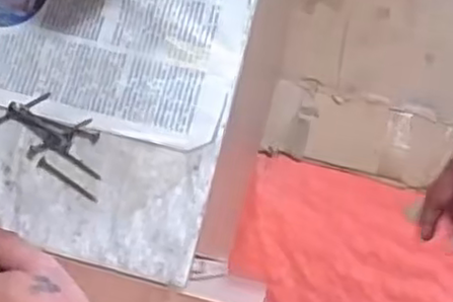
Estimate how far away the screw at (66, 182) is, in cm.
48.6
